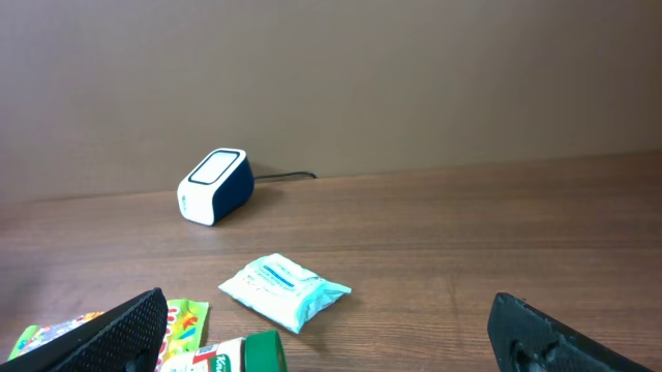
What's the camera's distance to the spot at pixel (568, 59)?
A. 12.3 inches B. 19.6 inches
B

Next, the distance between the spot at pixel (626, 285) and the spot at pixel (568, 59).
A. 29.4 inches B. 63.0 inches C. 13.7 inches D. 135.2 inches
C

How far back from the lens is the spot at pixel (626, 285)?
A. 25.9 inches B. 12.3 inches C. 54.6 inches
B

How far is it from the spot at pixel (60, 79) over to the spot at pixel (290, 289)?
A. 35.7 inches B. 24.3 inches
B

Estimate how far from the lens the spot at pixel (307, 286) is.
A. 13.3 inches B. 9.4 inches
A

